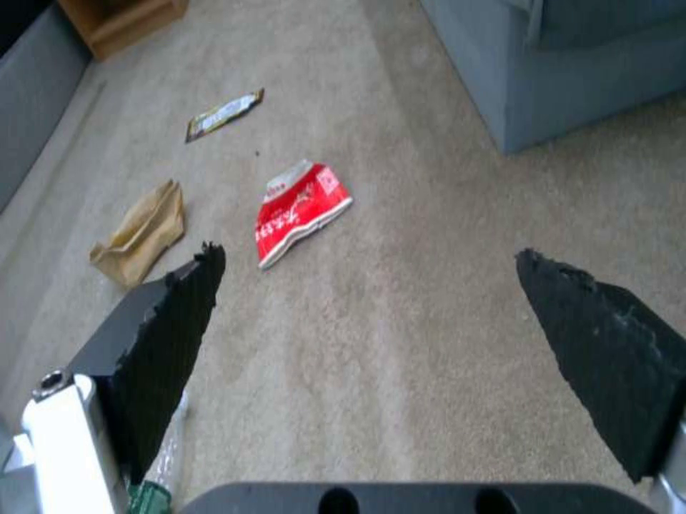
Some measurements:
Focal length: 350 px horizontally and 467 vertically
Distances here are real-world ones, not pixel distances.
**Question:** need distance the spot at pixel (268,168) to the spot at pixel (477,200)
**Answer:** 0.40 metres.

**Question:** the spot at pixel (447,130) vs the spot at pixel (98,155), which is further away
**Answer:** The spot at pixel (98,155).

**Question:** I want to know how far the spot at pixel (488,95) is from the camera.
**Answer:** 0.51 metres.

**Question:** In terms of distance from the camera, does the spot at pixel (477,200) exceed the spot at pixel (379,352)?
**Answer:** Yes.

